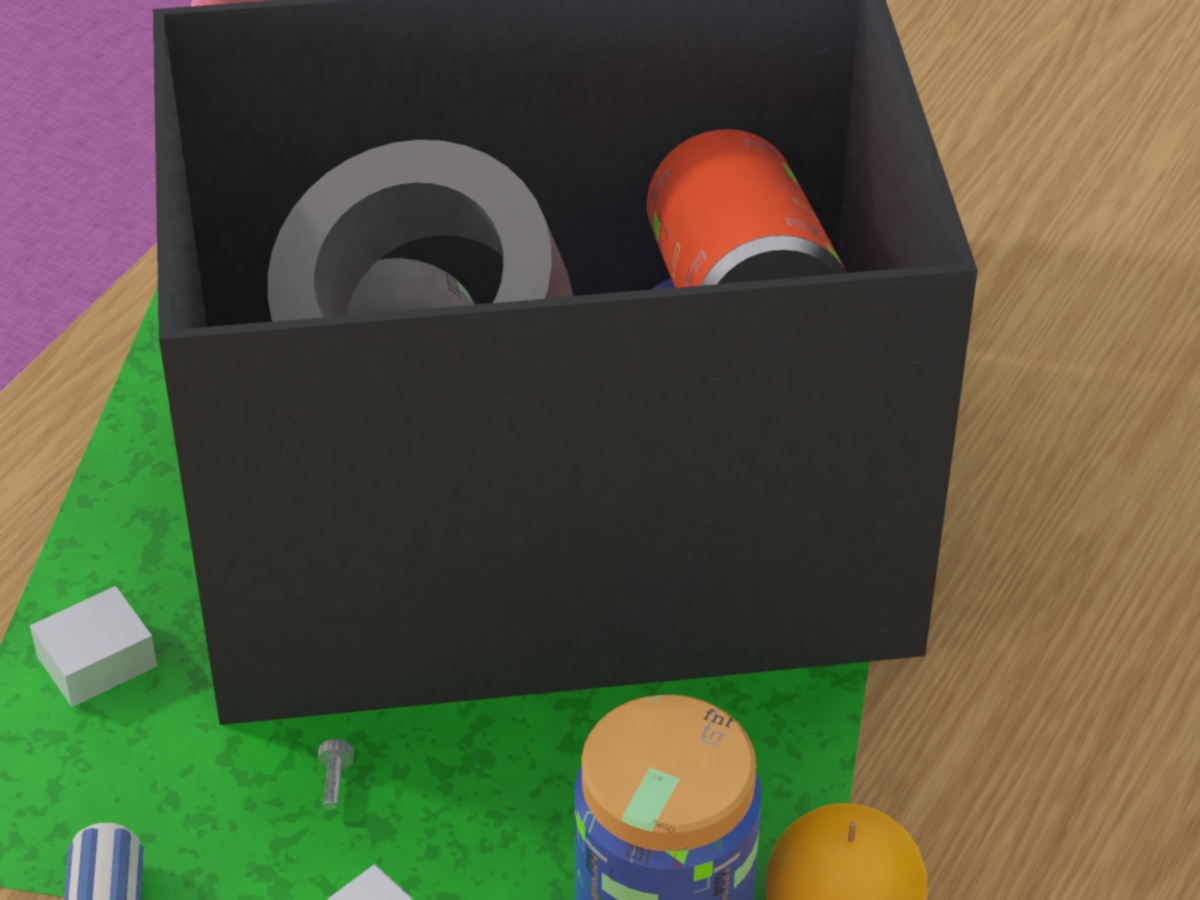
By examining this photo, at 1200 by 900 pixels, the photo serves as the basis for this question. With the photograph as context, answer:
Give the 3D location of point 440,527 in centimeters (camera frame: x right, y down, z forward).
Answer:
(-6.2, 3.0, 105.2)

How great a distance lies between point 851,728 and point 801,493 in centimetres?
11.6

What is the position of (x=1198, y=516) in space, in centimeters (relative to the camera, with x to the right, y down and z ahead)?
(26.9, 3.0, 120.6)

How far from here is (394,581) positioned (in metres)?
1.071

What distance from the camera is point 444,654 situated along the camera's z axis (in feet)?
3.631

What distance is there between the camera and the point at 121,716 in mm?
1124

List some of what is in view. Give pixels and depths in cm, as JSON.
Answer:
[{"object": "bolt", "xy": [334, 764], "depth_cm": 109.4}]

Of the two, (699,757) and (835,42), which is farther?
(835,42)

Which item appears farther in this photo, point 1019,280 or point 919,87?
point 919,87

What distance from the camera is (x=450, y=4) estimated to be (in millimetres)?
1115

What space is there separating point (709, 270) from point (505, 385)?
0.114 m

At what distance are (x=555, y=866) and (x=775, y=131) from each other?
34.1 cm

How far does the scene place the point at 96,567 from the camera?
118.3 centimetres

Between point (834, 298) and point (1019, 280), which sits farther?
point (1019, 280)

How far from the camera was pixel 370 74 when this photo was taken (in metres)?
1.135

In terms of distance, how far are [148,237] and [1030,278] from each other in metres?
1.125

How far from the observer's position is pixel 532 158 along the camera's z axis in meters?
1.179

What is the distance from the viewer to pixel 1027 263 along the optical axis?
4.350 feet
